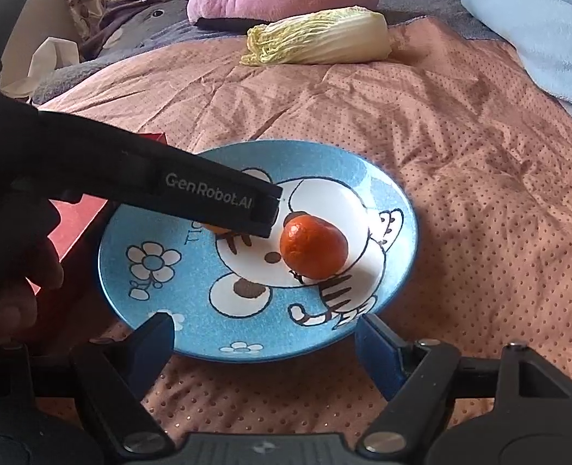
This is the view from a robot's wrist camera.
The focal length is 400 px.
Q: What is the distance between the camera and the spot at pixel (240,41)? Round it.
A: About 0.62 m.
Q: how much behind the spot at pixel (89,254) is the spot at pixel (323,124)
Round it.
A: About 0.14 m.
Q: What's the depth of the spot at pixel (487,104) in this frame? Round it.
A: About 0.41 m.
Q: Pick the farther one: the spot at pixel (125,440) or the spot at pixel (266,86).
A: The spot at pixel (266,86).
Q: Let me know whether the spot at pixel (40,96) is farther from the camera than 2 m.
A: No.
